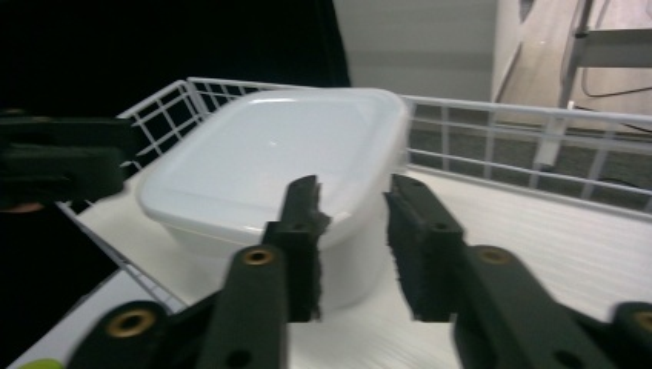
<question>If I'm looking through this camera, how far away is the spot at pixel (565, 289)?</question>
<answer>0.146 metres.</answer>
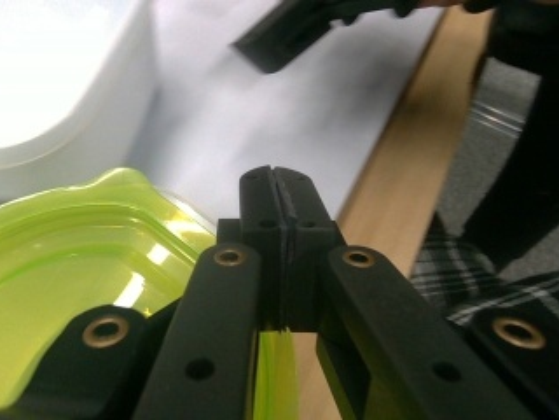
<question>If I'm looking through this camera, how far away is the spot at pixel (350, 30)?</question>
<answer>0.270 metres.</answer>
